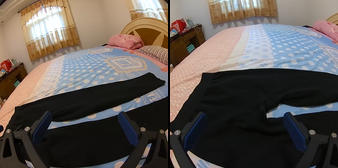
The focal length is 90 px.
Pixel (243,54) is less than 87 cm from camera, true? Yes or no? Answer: yes
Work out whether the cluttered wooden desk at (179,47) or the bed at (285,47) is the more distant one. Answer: the cluttered wooden desk
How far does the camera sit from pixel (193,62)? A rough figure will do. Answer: approx. 44 cm
